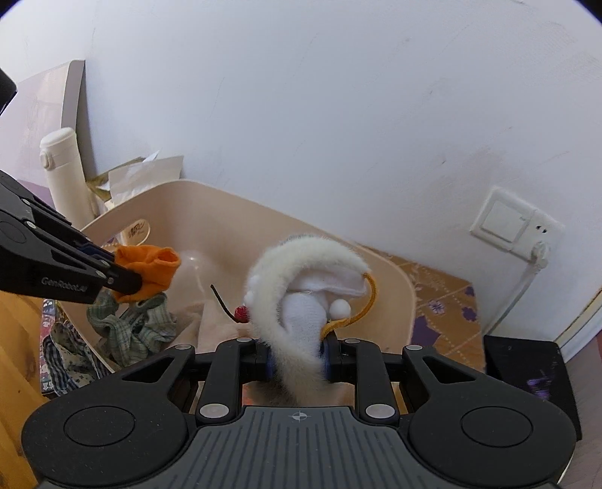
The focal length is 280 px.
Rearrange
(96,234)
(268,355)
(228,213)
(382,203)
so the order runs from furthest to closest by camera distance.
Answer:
(382,203) > (228,213) > (96,234) > (268,355)

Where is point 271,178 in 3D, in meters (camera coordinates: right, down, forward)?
(-0.038, -0.134, 0.416)

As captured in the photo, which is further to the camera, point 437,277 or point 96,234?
point 437,277

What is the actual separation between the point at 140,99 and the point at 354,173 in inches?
15.34

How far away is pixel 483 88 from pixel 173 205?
1.343 feet

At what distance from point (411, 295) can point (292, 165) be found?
267 mm

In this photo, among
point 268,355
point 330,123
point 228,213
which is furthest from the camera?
point 330,123

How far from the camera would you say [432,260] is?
1.384ft

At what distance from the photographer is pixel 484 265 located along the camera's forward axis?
394 mm

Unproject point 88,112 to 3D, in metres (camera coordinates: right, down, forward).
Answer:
(-0.443, -0.329, 0.410)

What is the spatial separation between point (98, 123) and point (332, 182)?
498 millimetres

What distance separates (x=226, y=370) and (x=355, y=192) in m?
0.359

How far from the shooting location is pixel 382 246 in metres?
0.435

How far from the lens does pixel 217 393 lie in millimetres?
65

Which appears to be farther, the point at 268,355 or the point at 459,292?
the point at 459,292

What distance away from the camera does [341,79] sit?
296 mm

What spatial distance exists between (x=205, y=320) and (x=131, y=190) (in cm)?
23.4

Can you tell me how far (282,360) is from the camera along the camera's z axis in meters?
0.103

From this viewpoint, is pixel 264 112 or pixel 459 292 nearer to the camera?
pixel 264 112

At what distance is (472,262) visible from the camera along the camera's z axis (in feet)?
1.311

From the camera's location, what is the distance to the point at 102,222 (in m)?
0.232

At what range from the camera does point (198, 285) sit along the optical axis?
1.094 feet

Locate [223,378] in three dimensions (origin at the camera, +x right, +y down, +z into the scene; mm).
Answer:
(-20, 31, 73)
